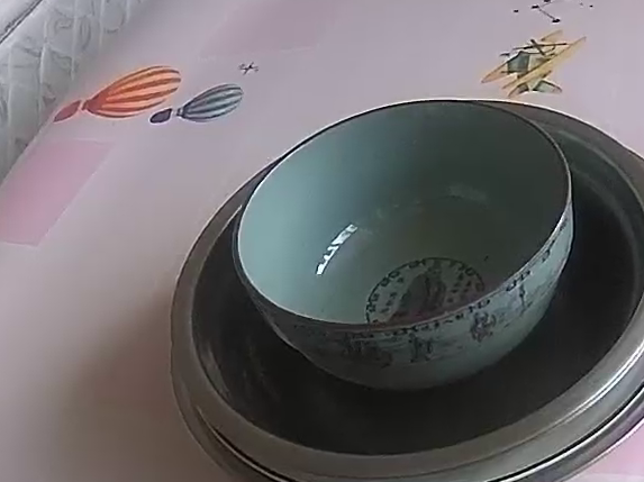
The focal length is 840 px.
[request] Would a ruler show the pale teal ceramic bowl at pixel <405, 244> as wider than 6 cm?
A: No
B: Yes
[reply] B
[request] From the camera, how far is the pale teal ceramic bowl at pixel <405, 244>?
A: 10 cm
B: 18 cm
C: 57 cm
D: 32 cm
[reply] D
